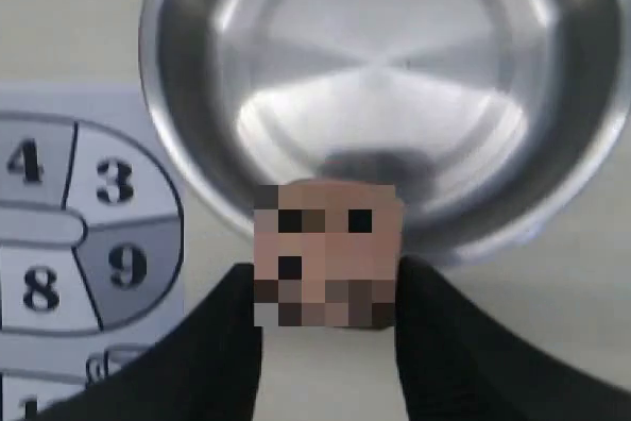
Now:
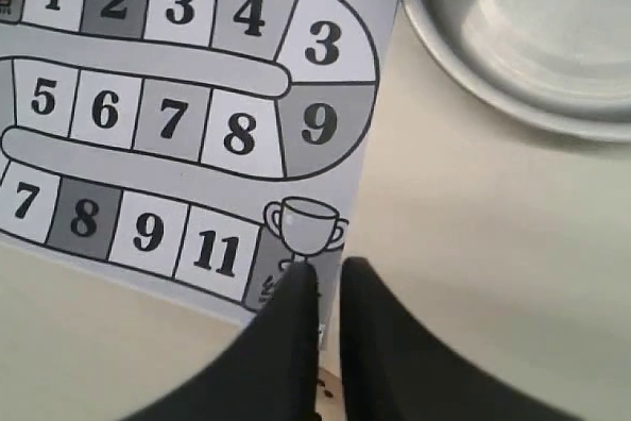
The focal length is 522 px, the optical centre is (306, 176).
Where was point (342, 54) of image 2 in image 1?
[137, 192]
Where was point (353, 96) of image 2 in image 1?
[158, 235]
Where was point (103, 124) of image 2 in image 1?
out of view
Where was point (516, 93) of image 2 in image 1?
hidden
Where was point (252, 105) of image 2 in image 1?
[48, 258]
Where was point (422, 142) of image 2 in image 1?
hidden
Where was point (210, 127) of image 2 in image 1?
[5, 287]
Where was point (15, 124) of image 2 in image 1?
out of view
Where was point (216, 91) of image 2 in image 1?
[3, 248]
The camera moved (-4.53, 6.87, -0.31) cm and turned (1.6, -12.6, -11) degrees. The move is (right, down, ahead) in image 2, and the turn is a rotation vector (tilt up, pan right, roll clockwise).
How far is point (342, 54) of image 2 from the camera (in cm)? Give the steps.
In image 1: (137, 192)
Lens distortion: small
Without the rotation = (137, 192) rotated by (-1.6, 12.6, 11) degrees = (255, 185)
Parallax in y = 185 - 54 = 131 px
Pixels from centre = 185 - 176 = 9 px
Depth = (focal length * move down - pixels from centre * move ahead) / parallax = (522 * 6.87 - 9 * (-0.31)) / 131 = (3586.14 - (-2.79)) / 131 = 3588.93 / 131 = 27.4 cm
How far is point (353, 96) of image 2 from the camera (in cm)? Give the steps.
In image 1: (158, 235)
Lens distortion: small
Without the rotation = (158, 235) rotated by (-1.6, 12.6, 11) degrees = (266, 230)
Parallax in y = 230 - 96 = 134 px
Pixels from centre = 230 - 176 = 54 px
Depth = (focal length * move down - pixels from centre * move ahead) / parallax = (522 * 6.87 - 54 * (-0.31)) / 134 = (3586.14 - (-16.74)) / 134 = 3602.88 / 134 = 26.9 cm
